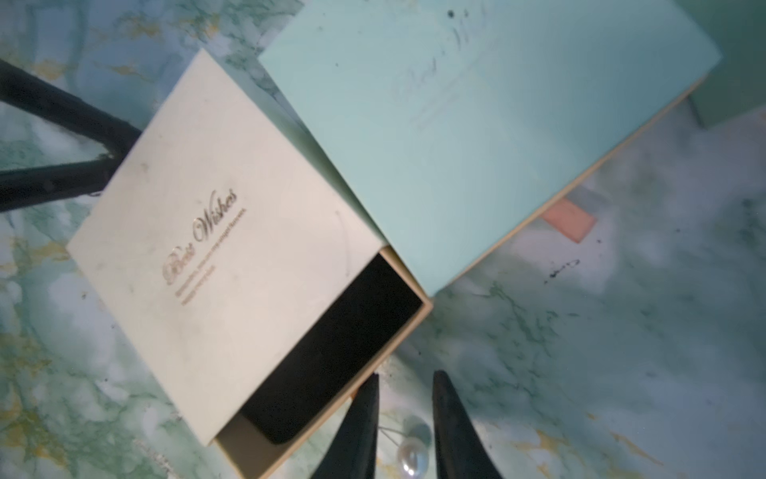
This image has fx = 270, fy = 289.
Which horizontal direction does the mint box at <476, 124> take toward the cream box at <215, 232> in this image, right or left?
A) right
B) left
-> B
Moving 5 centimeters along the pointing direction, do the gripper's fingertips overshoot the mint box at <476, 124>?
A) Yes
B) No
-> A
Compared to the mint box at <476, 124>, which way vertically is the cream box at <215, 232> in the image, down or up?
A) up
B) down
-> B
